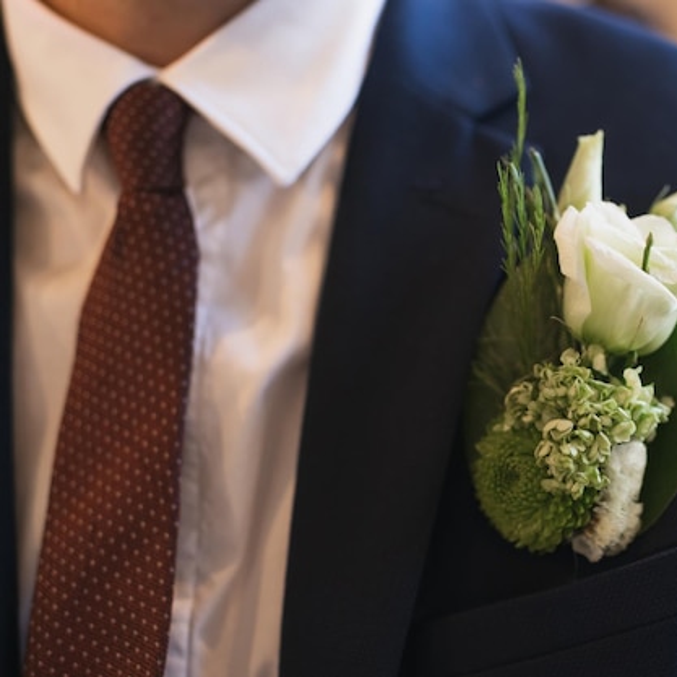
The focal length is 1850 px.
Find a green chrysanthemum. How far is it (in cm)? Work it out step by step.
Pixel: (525, 492)
Edges: (482, 439), (564, 541)
Span in the image = √((564 − 482)² + (541 − 439)²) = 131 px
Physical span ≈ 3.6 cm
Distance = focal length × physical span ÷ span in the image = 1850 × 3.6 ÷ 131 = 50.8 cm
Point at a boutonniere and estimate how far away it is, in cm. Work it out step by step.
Pixel: (588, 357)
Edges: (578, 552), (598, 133)
Span in the image = √((598 − 578)² + (552 − 133)²) = 419 px
Physical span ≈ 11.4 cm
Distance = focal length × physical span ÷ span in the image = 1850 × 11.4 ÷ 419 = 50.3 cm
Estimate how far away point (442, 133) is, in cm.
57.8
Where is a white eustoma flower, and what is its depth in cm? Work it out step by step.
Pixel: (625, 276)
Edges: (564, 213), (674, 325)
Span in the image = √((674 − 564)² + (325 − 213)²) = 157 px
Physical span ≈ 4.1 cm
Distance = focal length × physical span ÷ span in the image = 1850 × 4.1 ÷ 157 = 48.3 cm
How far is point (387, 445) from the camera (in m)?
0.548
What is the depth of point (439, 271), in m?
0.562
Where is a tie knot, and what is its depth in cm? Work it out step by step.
Pixel: (148, 137)
Edges: (145, 81), (150, 189)
Span in the image = √((150 − 145)² + (189 − 81)²) = 108 px
Physical span ≈ 3.3 cm
Distance = focal length × physical span ÷ span in the image = 1850 × 3.3 ÷ 108 = 56.5 cm
